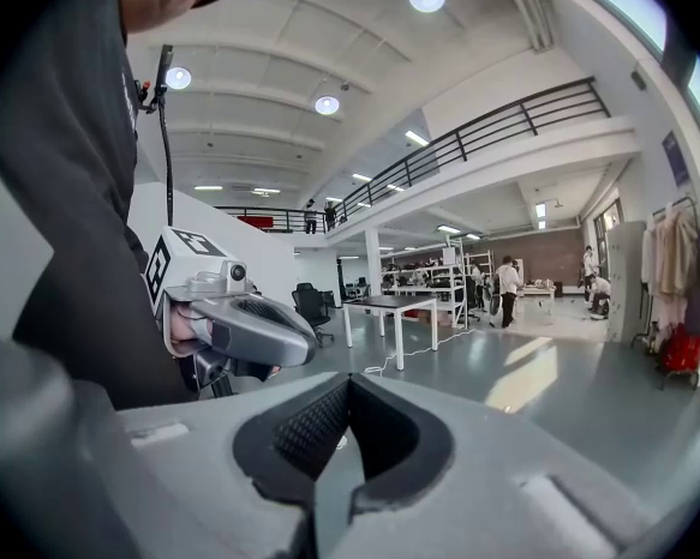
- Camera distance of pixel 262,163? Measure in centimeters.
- Around 591.0 cm
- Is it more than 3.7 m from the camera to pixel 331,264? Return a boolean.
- True
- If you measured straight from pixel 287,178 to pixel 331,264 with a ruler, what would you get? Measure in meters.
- Around 4.465 m
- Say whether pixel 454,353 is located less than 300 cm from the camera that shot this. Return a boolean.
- True
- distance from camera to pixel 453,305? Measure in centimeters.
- Around 309.6 cm
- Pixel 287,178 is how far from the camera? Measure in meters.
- Around 7.330 m
